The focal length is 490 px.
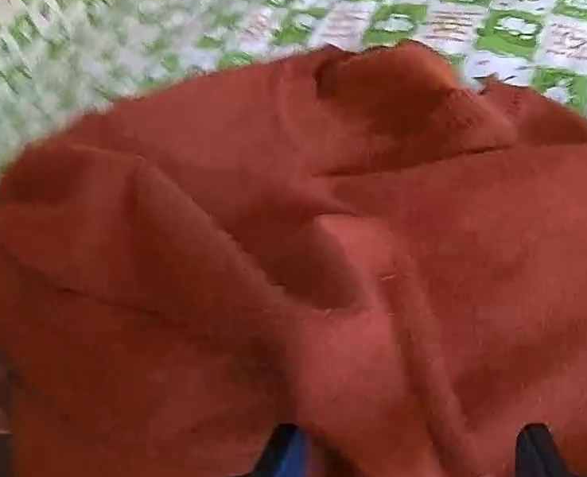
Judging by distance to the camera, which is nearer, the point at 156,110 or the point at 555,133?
the point at 555,133

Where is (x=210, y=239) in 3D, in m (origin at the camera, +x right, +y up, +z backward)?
(-0.032, 0.000, -0.188)

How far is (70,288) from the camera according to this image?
0.226 m

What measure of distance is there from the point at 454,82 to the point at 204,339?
173 millimetres

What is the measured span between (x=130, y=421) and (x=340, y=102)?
204 millimetres

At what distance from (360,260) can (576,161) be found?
102 millimetres

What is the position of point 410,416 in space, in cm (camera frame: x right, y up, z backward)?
(3.4, -5.3, -13.7)

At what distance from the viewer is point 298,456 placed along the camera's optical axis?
0.344 feet

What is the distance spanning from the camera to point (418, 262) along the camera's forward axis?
181 millimetres

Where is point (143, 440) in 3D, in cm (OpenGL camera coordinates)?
(-6.0, -7.3, -16.9)

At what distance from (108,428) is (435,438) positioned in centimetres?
12.7

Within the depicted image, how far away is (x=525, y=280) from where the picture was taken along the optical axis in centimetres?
16.4

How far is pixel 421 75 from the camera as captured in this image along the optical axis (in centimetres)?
24.3

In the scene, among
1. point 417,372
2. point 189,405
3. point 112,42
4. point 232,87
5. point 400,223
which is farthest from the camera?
point 112,42

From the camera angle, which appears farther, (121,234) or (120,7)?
(120,7)

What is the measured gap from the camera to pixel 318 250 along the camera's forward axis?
16.9 cm

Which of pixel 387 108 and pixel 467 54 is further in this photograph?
pixel 467 54

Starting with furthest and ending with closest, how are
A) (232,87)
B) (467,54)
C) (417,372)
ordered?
(232,87) > (467,54) > (417,372)

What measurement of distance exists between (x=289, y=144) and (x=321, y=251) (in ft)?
0.389

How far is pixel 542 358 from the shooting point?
14.5 cm

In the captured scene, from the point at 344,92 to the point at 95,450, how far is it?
9.06 inches

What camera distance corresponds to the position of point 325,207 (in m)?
0.213

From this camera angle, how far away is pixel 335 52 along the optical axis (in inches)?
12.54
